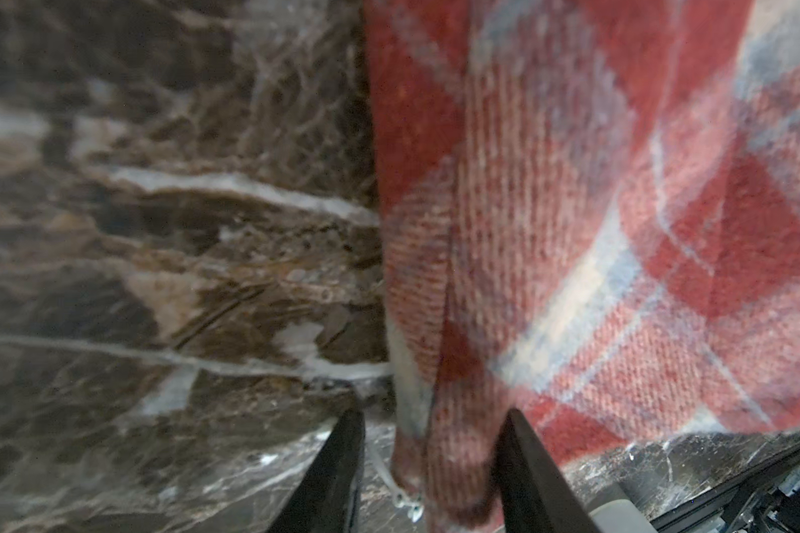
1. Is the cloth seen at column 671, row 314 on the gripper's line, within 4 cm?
No
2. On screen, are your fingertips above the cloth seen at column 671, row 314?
No
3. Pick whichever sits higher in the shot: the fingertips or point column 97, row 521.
The fingertips
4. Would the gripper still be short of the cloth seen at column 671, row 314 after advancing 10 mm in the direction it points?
Yes
